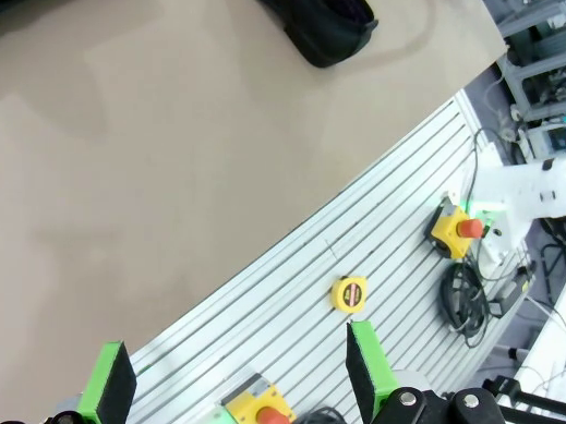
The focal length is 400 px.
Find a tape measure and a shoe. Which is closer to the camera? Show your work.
Tape measure: at (348, 291), depth ≈ 62.2 cm
Shoe: at (326, 15), depth ≈ 39.1 cm
Comparison: 39.1 < 62.2
Closer to the camera: shoe
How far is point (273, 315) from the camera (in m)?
0.599
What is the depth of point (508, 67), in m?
1.887
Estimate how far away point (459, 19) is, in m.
0.596
